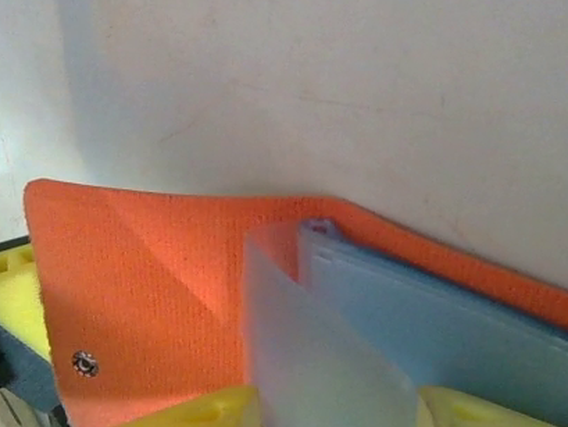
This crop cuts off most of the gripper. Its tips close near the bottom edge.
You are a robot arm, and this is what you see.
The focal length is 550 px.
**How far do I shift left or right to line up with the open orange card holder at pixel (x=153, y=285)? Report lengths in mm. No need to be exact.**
Left 44 millimetres

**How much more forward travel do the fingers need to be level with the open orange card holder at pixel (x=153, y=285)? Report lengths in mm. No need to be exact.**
Roughly 41 millimetres

